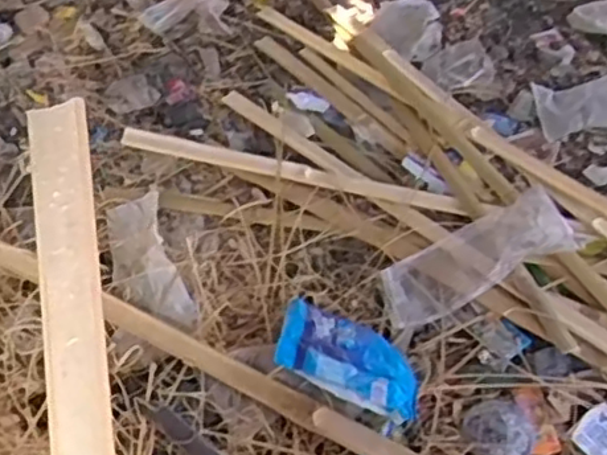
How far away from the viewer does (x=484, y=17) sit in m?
1.45

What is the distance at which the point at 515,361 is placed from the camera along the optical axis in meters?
1.02

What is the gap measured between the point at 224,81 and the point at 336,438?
2.161 ft

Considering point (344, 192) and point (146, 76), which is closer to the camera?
point (344, 192)

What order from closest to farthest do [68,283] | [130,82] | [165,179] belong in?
[68,283]
[165,179]
[130,82]

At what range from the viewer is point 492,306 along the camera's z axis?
106.9 cm

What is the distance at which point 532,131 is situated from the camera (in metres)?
1.29

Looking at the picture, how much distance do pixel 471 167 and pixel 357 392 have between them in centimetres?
44.8

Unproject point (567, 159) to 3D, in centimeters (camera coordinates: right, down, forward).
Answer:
(43.0, -11.1, 126.9)

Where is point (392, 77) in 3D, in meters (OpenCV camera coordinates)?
(0.150, -0.255, 1.315)

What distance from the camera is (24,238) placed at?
3.466ft

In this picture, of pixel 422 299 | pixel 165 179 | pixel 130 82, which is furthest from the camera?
pixel 130 82

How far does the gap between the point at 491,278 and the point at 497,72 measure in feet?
1.48

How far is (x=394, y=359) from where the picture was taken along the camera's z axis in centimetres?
100.2

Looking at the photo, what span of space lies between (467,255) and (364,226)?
0.15m

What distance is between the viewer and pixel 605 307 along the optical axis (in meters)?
1.06

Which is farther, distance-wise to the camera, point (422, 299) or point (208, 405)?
point (422, 299)

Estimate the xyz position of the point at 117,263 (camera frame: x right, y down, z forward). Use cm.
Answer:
(-25.6, 5.0, 104.4)

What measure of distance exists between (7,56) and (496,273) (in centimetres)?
91.0

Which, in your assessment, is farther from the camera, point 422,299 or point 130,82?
point 130,82

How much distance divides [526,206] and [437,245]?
139mm

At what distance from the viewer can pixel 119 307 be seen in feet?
3.18

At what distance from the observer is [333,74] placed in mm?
1346
